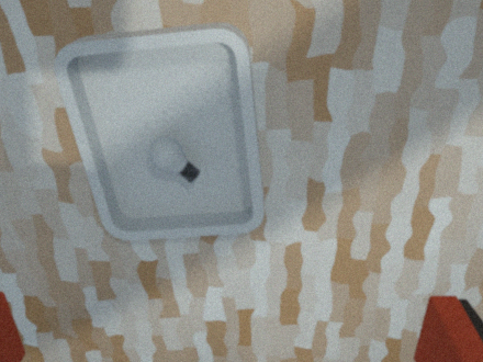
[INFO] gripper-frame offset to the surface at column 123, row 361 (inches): left by 4.5; down by 10.6; forward by 7.9
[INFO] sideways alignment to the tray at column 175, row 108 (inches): left by 1.7
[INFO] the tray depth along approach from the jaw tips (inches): 7.7
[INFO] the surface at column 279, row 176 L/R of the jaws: right
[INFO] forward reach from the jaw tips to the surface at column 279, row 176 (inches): 7.8
